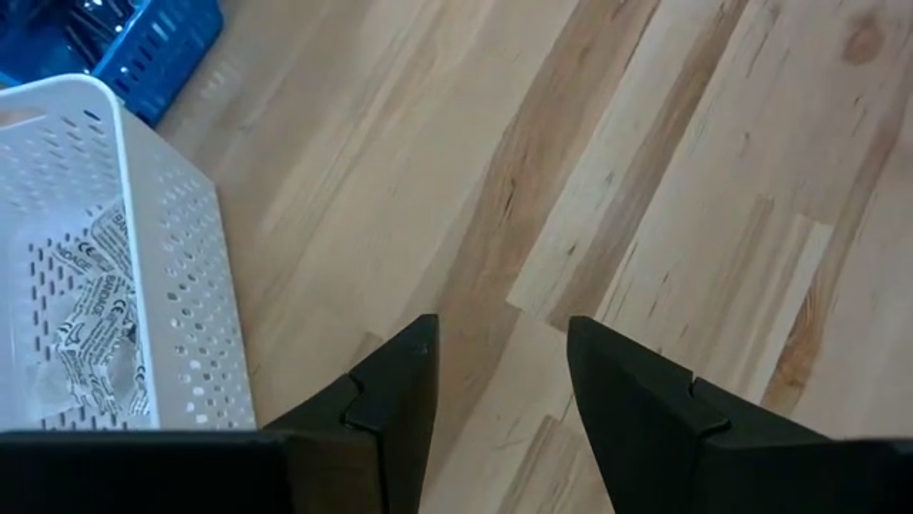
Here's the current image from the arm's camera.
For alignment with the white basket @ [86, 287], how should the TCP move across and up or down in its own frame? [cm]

Left by 20.5cm, down by 3.9cm.

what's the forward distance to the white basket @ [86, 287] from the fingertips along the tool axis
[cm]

Roughly 12.2cm.

